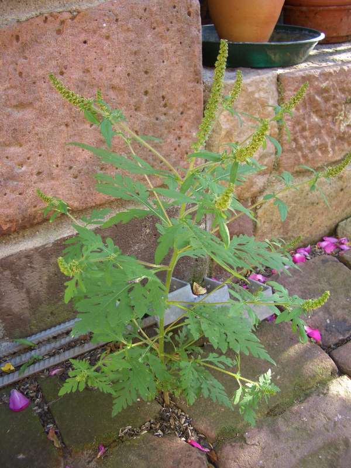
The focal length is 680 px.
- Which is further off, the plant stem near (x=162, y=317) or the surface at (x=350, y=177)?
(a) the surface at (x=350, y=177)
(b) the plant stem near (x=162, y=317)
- (a) the surface at (x=350, y=177)
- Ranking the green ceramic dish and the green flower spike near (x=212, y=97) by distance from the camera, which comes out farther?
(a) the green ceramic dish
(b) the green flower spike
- (a) the green ceramic dish
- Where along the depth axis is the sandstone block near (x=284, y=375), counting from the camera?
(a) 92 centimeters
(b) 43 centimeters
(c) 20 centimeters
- (a) 92 centimeters
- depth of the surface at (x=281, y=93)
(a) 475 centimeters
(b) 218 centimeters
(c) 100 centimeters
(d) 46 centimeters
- (c) 100 centimeters
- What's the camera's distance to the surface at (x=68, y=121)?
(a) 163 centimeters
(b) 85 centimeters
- (b) 85 centimeters
